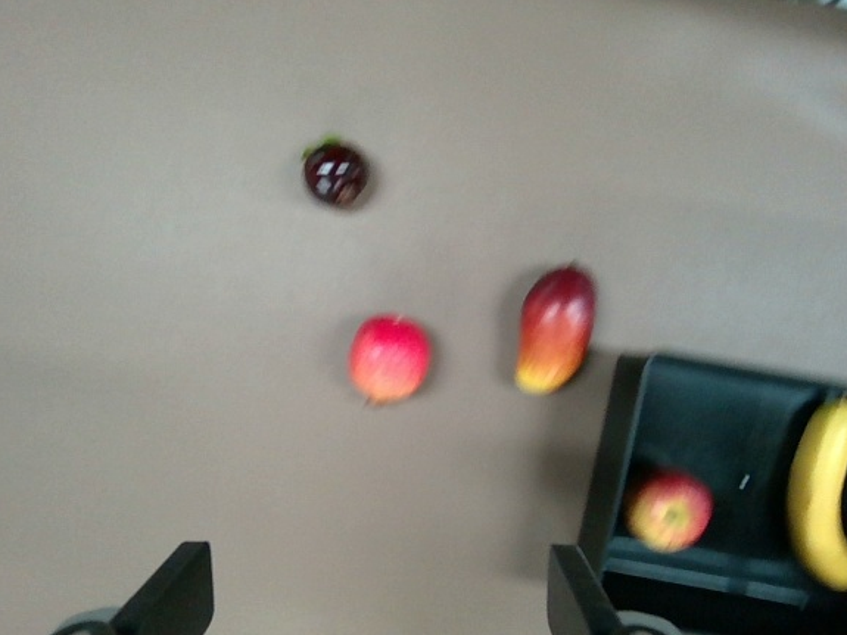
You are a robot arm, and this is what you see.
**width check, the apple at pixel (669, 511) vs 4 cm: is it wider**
yes

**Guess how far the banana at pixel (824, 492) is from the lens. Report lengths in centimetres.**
53.2 cm

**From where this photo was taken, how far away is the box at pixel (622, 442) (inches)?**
19.6 in

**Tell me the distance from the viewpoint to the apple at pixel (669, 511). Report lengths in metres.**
0.509 m

